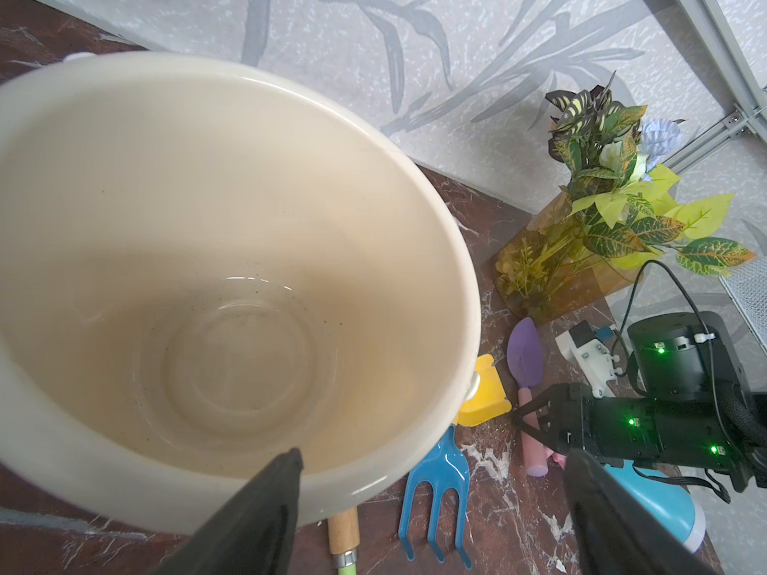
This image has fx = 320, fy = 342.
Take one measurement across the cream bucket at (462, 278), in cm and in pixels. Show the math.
True size ≈ 20.3 cm
Edge pixels: (155, 531), (261, 71)
Size in pixels = √((261 - 155)² + (531 - 71)²) = 472 px
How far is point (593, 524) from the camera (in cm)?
7.8
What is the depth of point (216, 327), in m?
0.27
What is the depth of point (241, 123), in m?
0.19
